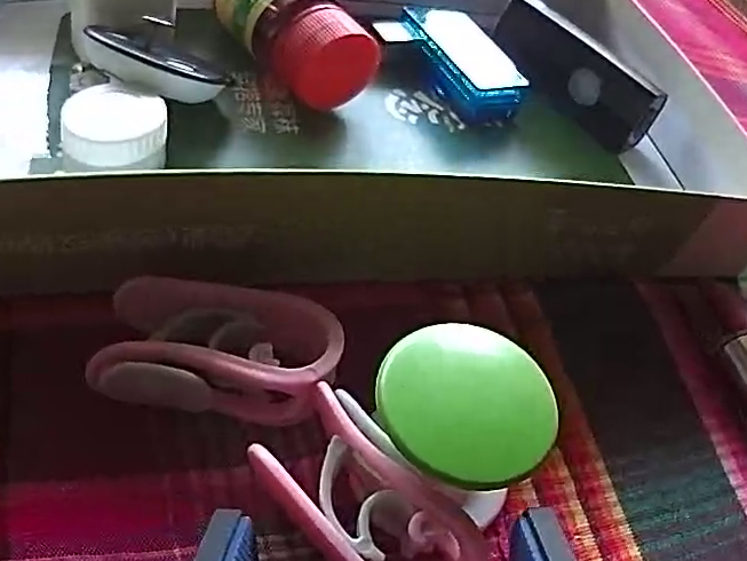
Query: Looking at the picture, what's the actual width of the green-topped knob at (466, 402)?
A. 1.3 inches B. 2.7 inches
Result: A
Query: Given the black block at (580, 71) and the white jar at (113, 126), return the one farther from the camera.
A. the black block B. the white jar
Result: A
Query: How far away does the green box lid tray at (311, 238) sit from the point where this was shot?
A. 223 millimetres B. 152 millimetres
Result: B
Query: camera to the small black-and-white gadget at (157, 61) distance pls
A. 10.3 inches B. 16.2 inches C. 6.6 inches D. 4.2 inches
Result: C
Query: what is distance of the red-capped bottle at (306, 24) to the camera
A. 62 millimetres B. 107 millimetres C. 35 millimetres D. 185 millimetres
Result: D
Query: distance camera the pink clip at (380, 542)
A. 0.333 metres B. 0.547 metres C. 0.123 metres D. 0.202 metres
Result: C
